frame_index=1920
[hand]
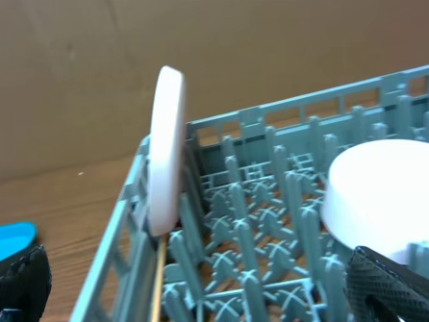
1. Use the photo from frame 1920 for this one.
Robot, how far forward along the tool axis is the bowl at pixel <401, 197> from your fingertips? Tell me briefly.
Close to 115 mm.
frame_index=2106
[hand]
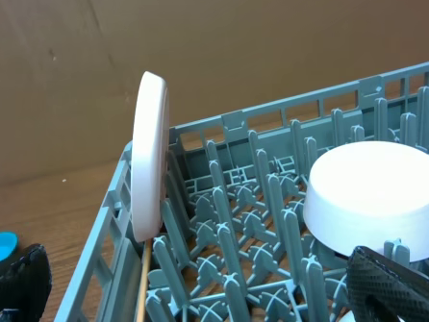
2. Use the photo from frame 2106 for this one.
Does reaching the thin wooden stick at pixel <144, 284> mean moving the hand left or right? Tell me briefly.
The thin wooden stick at pixel <144, 284>? left.
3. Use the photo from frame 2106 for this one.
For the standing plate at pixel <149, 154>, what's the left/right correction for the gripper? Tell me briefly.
Estimate: 41 mm to the left.
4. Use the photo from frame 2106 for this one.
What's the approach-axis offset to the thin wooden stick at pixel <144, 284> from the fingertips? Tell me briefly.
148 mm.
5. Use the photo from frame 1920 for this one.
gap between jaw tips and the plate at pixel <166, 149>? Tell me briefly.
approx 172 mm
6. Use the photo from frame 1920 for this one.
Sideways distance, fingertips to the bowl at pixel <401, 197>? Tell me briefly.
Best guess: 145 mm to the right.
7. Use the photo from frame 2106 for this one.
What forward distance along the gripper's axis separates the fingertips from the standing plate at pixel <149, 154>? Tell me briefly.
164 mm or so.
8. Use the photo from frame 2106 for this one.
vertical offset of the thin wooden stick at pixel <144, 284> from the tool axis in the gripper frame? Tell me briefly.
Roughly 176 mm down.
